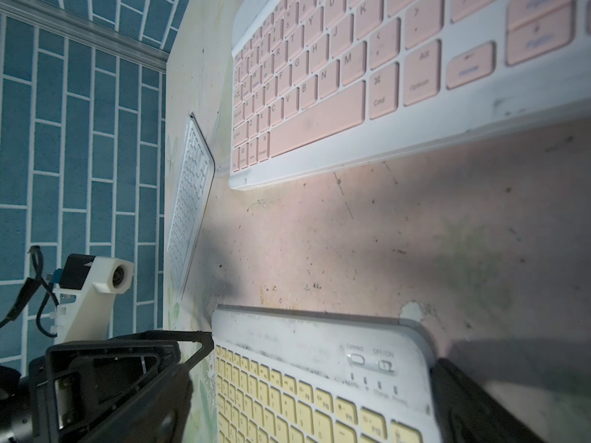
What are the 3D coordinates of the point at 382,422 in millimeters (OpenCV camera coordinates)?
(40, 88, 112)

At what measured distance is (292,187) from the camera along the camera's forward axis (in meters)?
0.177

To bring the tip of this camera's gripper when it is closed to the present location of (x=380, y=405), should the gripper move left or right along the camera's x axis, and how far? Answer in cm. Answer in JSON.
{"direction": "right", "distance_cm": 3.6}

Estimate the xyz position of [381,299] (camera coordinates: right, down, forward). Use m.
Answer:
(0.041, 0.035, 0.116)

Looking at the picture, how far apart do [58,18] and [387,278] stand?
72.8 centimetres

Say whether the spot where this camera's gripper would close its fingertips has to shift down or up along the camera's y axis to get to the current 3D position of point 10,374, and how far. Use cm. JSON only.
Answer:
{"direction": "down", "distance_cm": 4.7}

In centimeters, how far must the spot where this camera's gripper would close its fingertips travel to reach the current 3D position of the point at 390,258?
5.8

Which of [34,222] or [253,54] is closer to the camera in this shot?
[253,54]

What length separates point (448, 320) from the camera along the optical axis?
3.64 inches

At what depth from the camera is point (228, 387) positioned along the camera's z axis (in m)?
0.251

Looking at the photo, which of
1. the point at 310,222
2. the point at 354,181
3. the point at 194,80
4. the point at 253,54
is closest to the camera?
the point at 354,181

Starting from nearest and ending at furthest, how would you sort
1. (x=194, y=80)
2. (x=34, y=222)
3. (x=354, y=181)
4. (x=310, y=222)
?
(x=354, y=181)
(x=310, y=222)
(x=194, y=80)
(x=34, y=222)

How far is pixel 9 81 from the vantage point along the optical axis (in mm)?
466

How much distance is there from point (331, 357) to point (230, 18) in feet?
1.076

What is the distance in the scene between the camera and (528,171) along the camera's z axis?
0.076 m

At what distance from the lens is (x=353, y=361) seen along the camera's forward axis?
126mm

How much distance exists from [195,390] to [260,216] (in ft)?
0.926

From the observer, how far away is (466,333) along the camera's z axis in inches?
3.44

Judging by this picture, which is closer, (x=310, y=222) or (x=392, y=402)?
(x=392, y=402)

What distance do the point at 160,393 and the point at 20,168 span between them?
60.7 centimetres

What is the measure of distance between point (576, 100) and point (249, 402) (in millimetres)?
261

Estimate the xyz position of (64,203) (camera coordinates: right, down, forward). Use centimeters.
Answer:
(-44.2, -3.2, 49.5)

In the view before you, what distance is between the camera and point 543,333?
0.233 ft

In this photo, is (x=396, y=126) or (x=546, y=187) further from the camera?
(x=396, y=126)

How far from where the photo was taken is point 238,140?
0.227 meters

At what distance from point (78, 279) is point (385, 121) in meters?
0.265

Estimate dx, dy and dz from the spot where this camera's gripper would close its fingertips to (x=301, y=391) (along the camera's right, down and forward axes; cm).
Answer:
(0.0, 5.0, 6.5)
